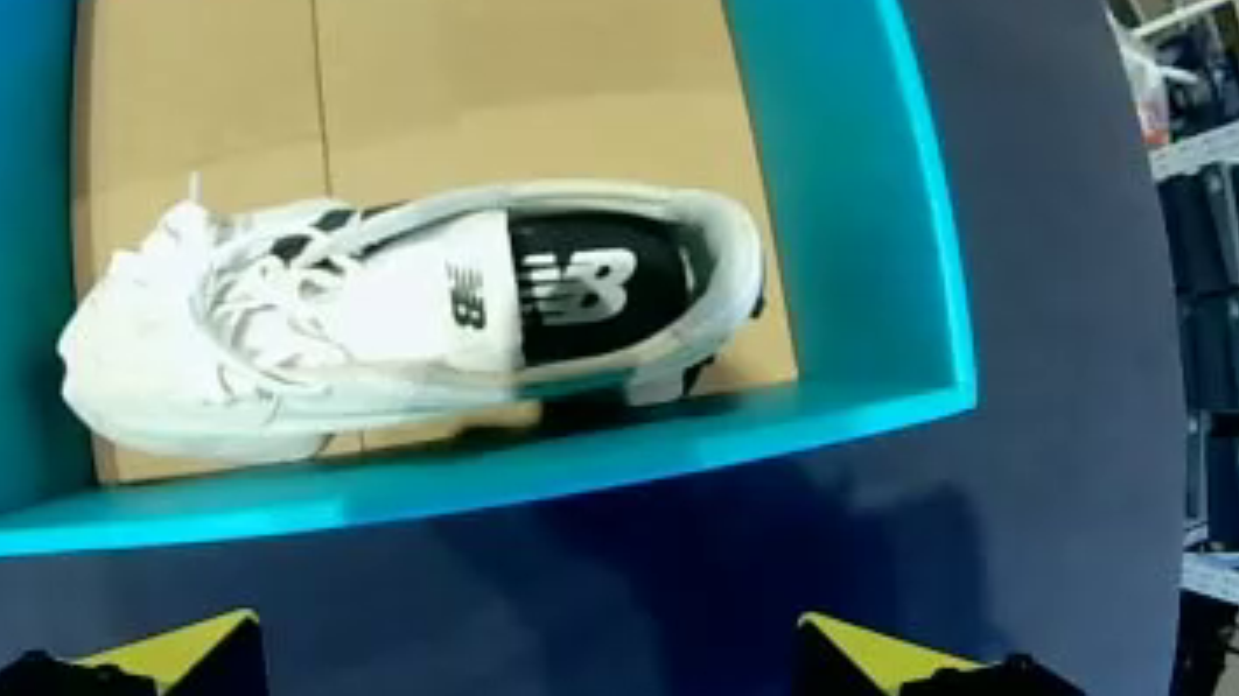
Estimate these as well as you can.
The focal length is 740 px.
<question>How wide is the shoe where the fingers would close on it (centimeters)? Return JSON.</question>
<answer>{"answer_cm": 7.4}</answer>
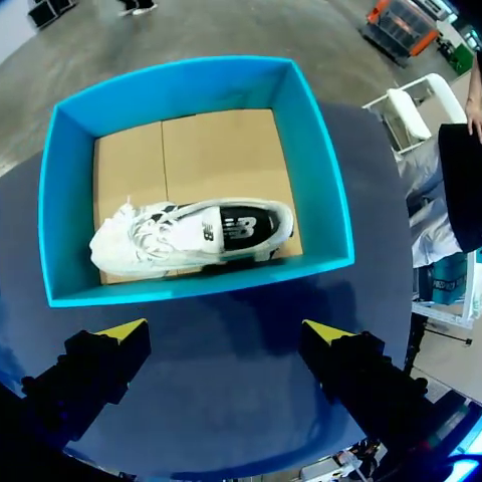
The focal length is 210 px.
<question>How wide is the white shoe where the fingers would close on it (centimeters)? Return JSON.</question>
<answer>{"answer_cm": 7.5}</answer>
